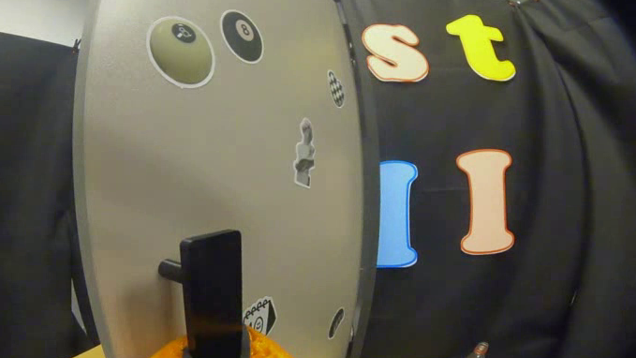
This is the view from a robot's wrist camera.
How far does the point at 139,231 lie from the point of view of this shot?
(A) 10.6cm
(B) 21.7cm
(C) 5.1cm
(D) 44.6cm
A
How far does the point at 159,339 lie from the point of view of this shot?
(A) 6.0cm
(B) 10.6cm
B
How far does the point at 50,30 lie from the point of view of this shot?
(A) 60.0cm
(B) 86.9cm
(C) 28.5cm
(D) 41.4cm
B
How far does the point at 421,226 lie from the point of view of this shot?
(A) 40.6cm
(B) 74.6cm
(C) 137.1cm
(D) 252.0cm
B
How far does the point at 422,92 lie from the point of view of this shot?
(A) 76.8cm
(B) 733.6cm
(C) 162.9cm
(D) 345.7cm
A
